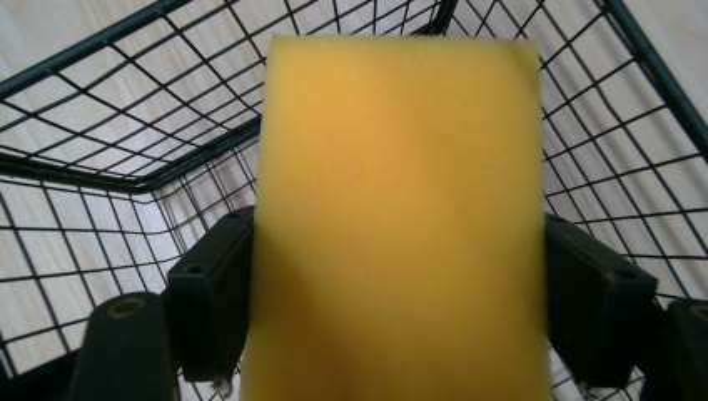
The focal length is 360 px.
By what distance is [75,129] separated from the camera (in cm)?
15.6

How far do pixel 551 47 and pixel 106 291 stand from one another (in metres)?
0.214

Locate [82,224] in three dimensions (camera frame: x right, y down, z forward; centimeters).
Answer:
(-11.4, 1.0, 15.1)

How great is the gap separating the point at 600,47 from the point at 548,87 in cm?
3.0

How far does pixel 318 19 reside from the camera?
15.9cm

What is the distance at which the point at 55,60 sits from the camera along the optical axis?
0.075 m

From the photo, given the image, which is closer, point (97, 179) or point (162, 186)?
point (97, 179)

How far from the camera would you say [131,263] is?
0.490ft

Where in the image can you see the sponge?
(399, 218)

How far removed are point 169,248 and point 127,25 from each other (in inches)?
3.84

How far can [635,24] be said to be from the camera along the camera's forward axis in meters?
0.080

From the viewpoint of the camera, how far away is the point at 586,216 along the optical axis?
149 mm

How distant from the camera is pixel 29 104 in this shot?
0.157 m

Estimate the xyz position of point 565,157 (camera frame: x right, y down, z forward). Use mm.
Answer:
(89, -18, 152)

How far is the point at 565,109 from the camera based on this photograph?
15.3 centimetres

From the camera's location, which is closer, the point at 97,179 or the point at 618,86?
the point at 97,179

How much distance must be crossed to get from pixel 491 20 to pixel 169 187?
0.156 metres

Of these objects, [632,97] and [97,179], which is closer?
[97,179]
